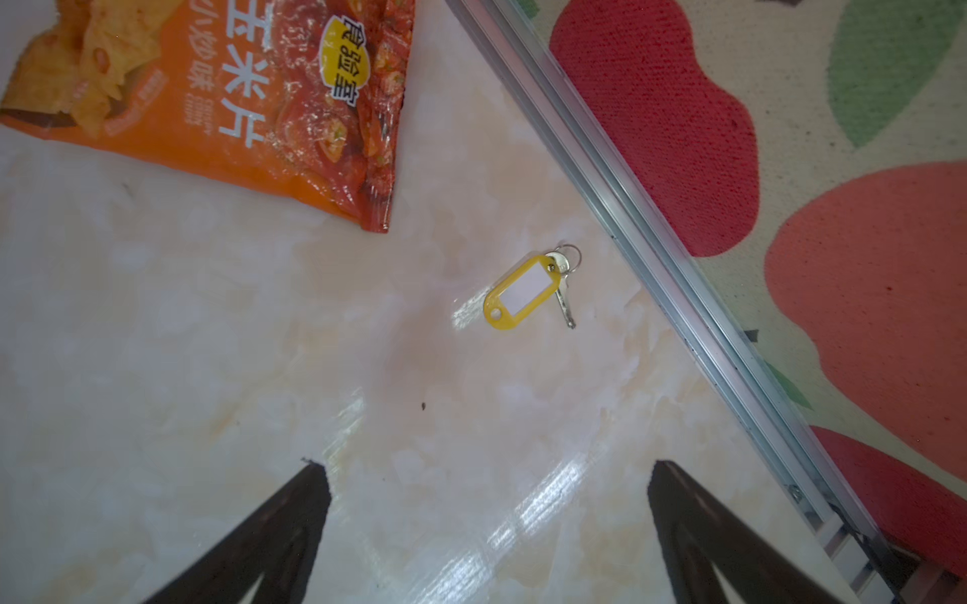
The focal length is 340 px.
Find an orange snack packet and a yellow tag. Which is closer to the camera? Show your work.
Orange snack packet: at (250, 93), depth ≈ 14.2 cm
Yellow tag: at (519, 294), depth ≈ 18.9 cm
Depths: 14.2 < 18.9
Answer: orange snack packet
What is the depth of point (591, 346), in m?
0.194
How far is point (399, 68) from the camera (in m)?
0.166
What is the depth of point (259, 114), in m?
0.144
